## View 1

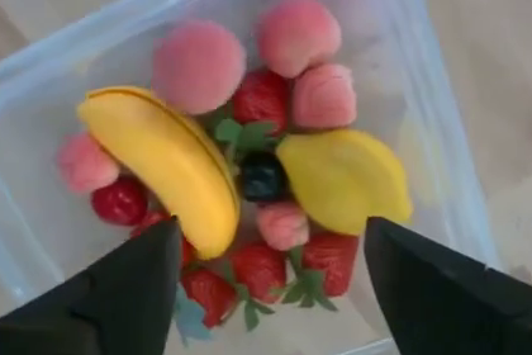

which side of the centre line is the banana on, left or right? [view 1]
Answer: left
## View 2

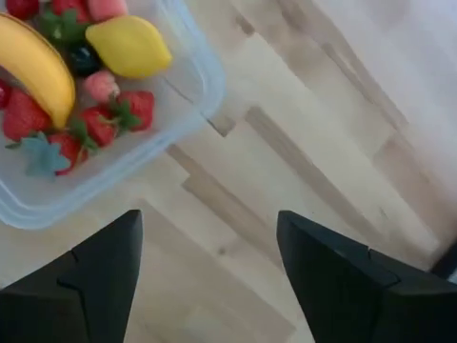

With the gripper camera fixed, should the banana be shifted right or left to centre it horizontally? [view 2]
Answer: right
